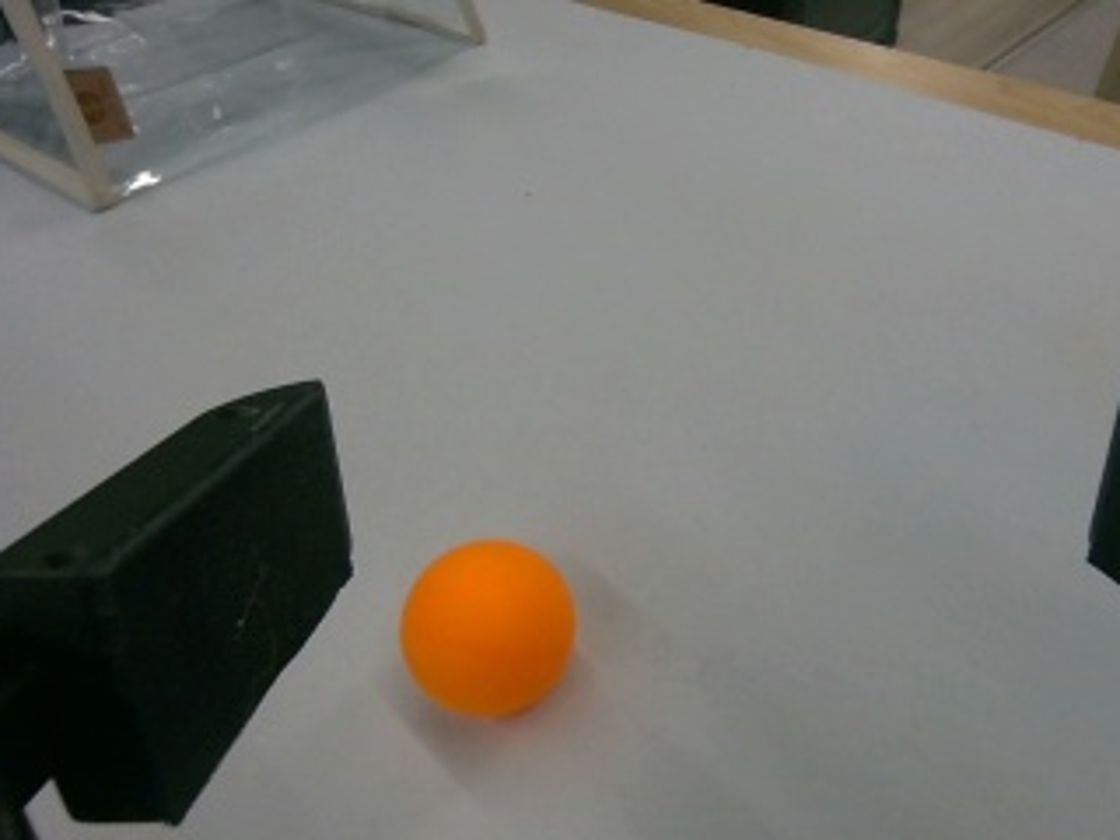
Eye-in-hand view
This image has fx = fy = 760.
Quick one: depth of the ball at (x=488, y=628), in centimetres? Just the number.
16.4
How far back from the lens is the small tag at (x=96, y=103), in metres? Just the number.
0.338
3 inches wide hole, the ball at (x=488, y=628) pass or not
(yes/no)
Yes
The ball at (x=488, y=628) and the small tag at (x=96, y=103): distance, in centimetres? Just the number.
33.4
